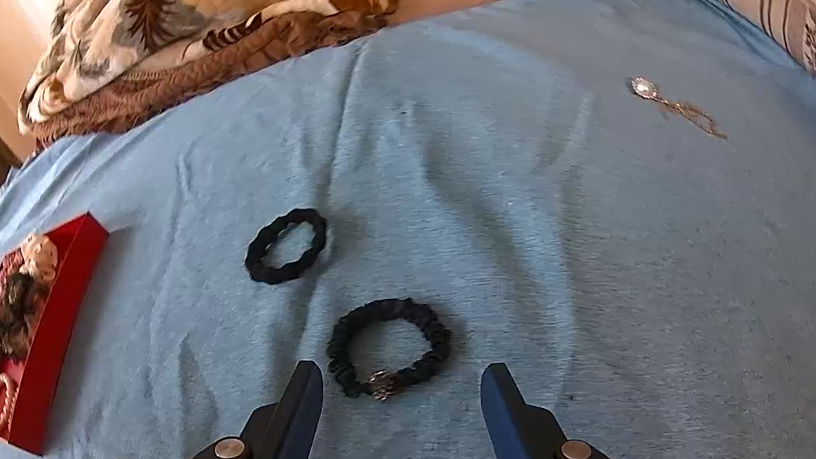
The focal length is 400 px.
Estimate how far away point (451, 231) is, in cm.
21.7
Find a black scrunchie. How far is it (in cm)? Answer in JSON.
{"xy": [267, 237], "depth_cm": 25.3}
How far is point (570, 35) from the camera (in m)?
0.302
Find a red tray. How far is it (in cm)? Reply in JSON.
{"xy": [80, 237], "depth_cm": 29.3}
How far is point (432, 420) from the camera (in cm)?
16.3
